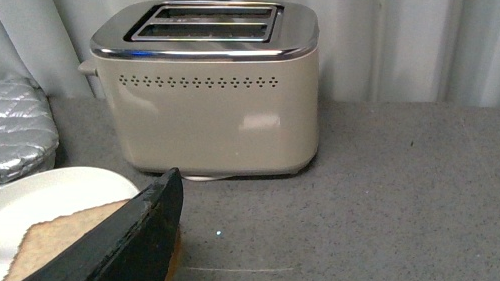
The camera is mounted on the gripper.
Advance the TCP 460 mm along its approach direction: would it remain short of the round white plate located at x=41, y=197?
no

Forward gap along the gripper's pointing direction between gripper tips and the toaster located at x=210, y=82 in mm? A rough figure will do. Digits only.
285

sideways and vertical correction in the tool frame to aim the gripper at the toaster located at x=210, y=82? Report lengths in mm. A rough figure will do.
108 to the left, 131 down

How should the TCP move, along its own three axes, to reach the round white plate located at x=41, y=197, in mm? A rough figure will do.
293 to the left, 243 down, 233 forward

